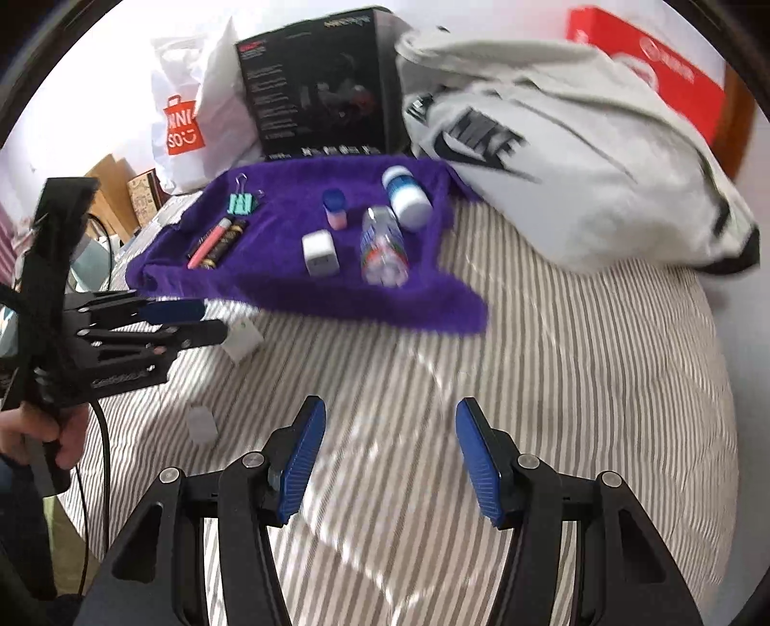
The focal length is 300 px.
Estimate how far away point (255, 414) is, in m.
0.195
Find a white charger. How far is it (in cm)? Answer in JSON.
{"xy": [319, 251], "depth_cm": 23.9}
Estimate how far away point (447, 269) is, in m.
0.257
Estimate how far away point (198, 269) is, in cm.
23.4
